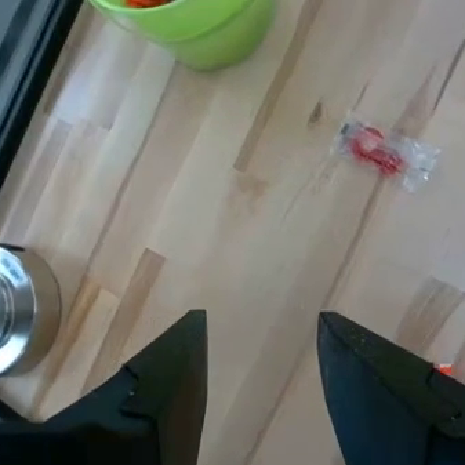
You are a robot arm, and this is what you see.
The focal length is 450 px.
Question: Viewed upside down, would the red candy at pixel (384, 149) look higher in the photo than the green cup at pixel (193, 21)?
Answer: yes

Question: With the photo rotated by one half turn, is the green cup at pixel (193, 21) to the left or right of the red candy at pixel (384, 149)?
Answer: right

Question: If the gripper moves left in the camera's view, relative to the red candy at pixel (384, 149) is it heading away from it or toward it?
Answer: away from it

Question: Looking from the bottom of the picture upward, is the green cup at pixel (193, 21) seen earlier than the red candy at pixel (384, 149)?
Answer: no

